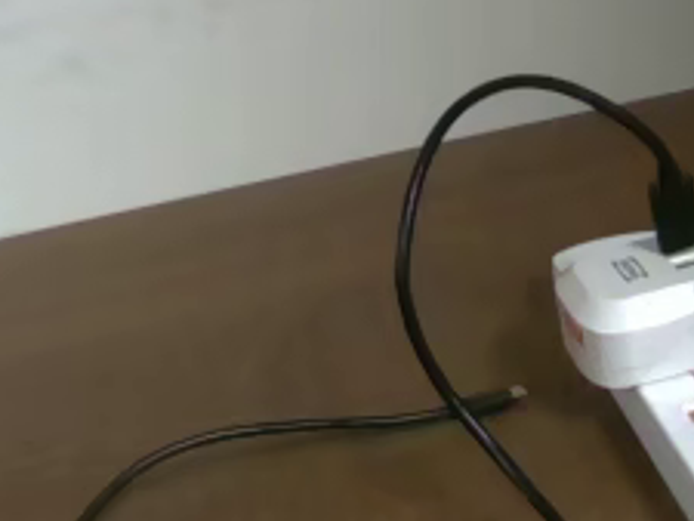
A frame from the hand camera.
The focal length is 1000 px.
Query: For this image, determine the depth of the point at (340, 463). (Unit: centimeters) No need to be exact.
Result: 39 cm
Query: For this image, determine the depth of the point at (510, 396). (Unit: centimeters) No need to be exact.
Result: 40 cm
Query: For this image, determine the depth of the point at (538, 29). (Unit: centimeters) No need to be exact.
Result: 62 cm
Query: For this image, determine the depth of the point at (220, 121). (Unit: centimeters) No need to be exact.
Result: 62 cm
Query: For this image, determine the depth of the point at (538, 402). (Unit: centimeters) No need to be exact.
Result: 40 cm
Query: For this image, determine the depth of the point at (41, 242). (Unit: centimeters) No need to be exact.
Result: 62 cm
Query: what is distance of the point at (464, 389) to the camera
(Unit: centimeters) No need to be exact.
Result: 42 cm
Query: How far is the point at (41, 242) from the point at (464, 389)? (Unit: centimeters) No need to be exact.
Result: 32 cm
